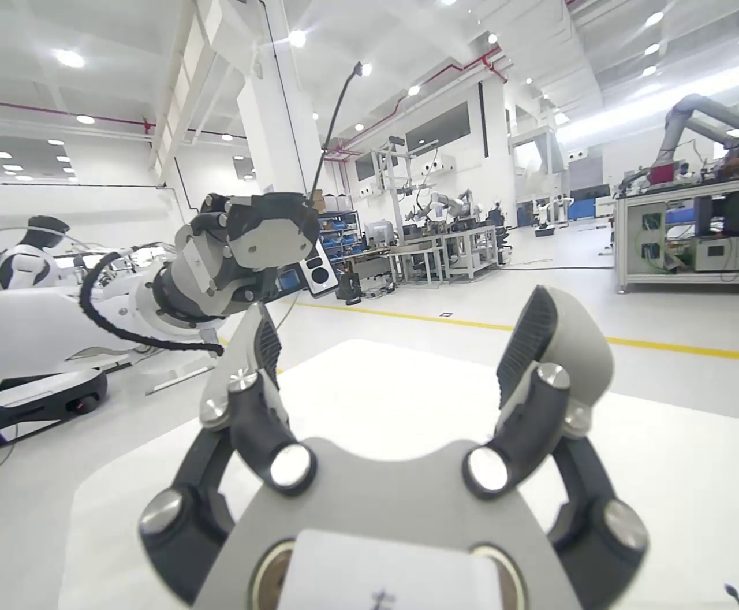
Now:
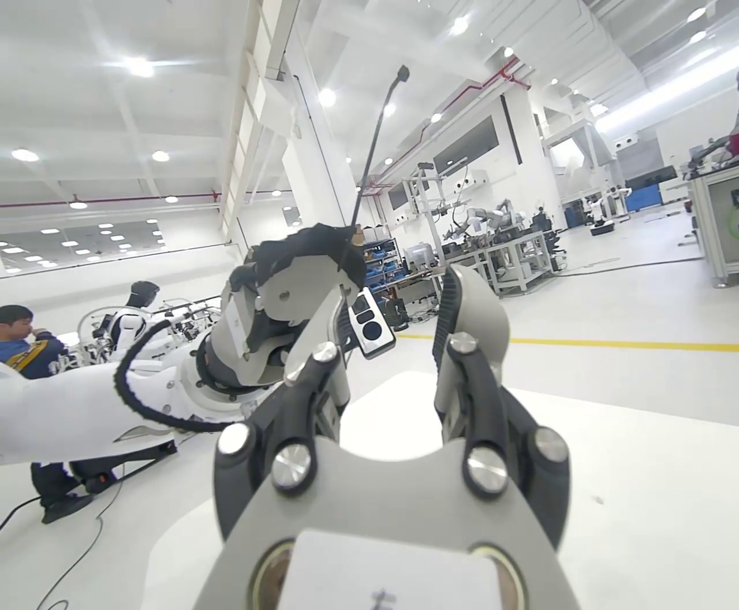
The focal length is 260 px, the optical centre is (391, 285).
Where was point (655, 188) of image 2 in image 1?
[592, 202]
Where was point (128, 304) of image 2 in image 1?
[23, 241]
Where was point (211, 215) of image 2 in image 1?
[141, 148]
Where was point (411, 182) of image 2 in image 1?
[380, 155]
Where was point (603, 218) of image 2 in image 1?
[546, 222]
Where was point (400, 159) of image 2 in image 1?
[372, 128]
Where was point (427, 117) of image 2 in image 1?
[405, 88]
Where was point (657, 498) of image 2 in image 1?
hidden
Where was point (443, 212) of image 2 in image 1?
[408, 192]
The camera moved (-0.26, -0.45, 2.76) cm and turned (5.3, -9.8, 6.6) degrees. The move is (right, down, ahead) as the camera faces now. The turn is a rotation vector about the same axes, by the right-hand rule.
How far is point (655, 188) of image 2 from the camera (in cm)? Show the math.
Match in image 1: (592, 202)
Lens distortion: small
Without the rotation = (592, 202) rotated by (-5.3, 9.8, -6.6) degrees = (654, 189)
Parallax in x = 654 − 655 = -1 px, too small to triangulate
Depth ≈ 509.0 cm
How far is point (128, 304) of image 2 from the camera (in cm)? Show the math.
Match in image 1: (23, 241)
Lens distortion: too large to triangulate
Depth ≈ 220.6 cm
